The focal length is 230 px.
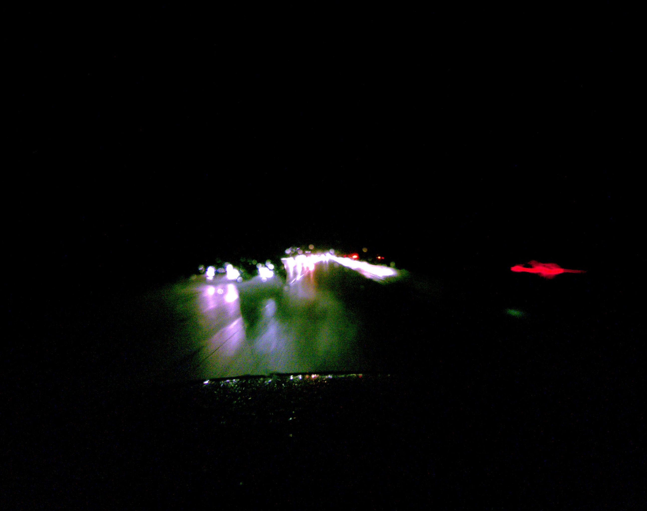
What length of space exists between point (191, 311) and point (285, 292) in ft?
14.0

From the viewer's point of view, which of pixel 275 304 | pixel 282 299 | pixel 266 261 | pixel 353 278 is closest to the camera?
pixel 275 304

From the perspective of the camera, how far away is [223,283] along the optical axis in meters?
14.7

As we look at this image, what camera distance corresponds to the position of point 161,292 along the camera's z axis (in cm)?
1179

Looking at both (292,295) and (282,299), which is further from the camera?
(292,295)

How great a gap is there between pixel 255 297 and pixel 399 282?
609 centimetres

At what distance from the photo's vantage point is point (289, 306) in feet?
24.9

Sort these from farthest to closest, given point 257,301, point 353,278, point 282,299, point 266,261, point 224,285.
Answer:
1. point 353,278
2. point 224,285
3. point 266,261
4. point 257,301
5. point 282,299

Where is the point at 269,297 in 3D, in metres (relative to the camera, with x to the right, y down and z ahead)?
(-2.32, 1.65, 9.49)

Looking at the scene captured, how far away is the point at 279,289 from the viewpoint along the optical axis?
11753 millimetres

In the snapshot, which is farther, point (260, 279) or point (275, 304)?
point (260, 279)

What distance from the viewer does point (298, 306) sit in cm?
760

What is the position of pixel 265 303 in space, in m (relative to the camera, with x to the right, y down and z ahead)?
(-2.16, 1.67, 8.33)

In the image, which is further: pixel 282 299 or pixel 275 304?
pixel 282 299

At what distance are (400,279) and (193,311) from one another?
756cm

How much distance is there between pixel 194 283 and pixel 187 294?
5464 mm

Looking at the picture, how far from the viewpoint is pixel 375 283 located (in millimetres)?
12733

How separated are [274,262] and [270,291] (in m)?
1.74

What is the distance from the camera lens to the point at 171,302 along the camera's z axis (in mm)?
9085

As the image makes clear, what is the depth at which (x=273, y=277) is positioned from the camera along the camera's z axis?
10302 millimetres

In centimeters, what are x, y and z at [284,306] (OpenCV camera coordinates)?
(-134, 162, 757)

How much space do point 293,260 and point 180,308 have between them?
49.1 metres

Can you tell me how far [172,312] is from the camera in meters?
7.27
